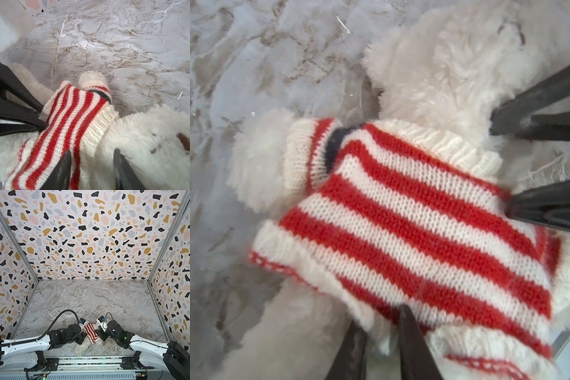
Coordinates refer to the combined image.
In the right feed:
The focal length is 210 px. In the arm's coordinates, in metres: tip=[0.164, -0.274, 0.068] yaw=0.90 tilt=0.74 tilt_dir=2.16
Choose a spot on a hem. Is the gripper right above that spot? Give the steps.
Hem: pixel (286, 266)
Where the gripper would land: (381, 323)
Gap right in the picture ≈ -0.038 m
Gap up in the picture ≈ 0.024 m
Picture right, in the arm's axes = (cos(yaw), sin(yaw)) = (cos(0.90), sin(0.90)) = (0.622, 0.783)
Picture up, in the arm's axes = (-sin(yaw), cos(yaw)) = (-0.783, 0.622)
Move = gap right × picture right + gap up × picture up = -0.038 × (0.622, 0.783) + 0.024 × (-0.783, 0.622) = (-0.042, -0.015) m
Target = tip + move = (0.164, -0.274) + (-0.042, -0.015) = (0.122, -0.289) m
Length of the move = √((-0.042)² + (-0.015)²) = 0.045 m
Lined up (within 0.02 m)? 0.045 ≥ 0.02, so no
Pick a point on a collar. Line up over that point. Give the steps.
Collar: pixel (454, 145)
Where the gripper would land: (381, 323)
Gap right in the picture ≈ 0.031 m
Gap up in the picture ≈ 0.075 m
Picture right, in the arm's axes = (cos(yaw), sin(yaw)) = (cos(0.90), sin(0.90)) = (0.622, 0.783)
Picture up, in the arm's axes = (-sin(yaw), cos(yaw)) = (-0.783, 0.622)
Move = gap right × picture right + gap up × picture up = 0.031 × (0.622, 0.783) + 0.075 × (-0.783, 0.622) = (-0.039, 0.071) m
Target = tip + move = (0.164, -0.274) + (-0.039, 0.071) = (0.125, -0.203) m
Length of the move = √((-0.039)² + 0.071²) = 0.081 m
Already lined up (within 0.02 m)? 0.081 ≥ 0.02, so no
